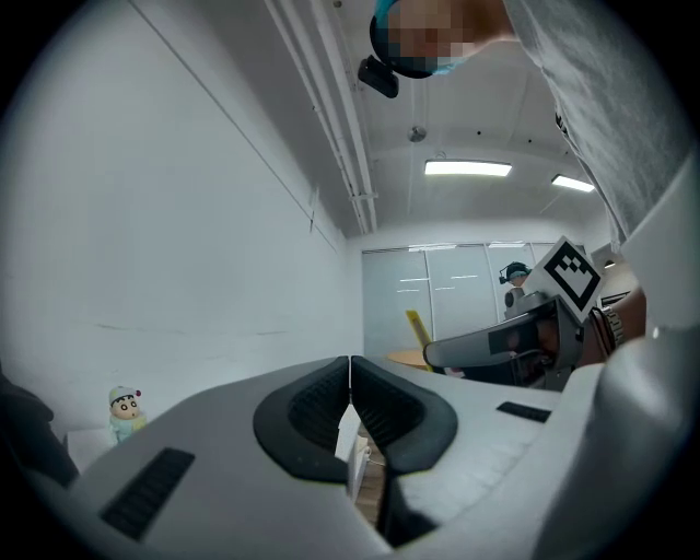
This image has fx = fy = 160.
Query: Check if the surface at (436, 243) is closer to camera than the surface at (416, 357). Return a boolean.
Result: false
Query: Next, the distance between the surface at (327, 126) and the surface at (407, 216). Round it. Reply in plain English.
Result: Straight line: 2.0 metres.
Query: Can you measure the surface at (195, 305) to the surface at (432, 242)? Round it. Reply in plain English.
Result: Best guess: 2.8 metres.
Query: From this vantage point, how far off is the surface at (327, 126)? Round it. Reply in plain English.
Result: Estimated at 1.1 metres.
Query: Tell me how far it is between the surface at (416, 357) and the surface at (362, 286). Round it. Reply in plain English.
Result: It comes to 1.3 metres.
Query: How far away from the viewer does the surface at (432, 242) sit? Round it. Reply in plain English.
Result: Roughly 2.5 metres.
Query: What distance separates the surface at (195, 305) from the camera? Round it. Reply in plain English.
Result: Depth: 0.5 metres.
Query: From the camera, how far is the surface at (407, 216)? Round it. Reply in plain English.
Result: Roughly 2.7 metres from the viewpoint.
